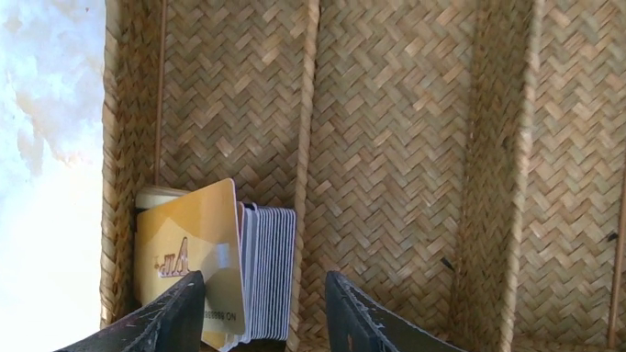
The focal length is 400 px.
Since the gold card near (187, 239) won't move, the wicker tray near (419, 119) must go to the left in the image to meet it.
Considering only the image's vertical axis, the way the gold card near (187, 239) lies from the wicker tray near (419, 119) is down.
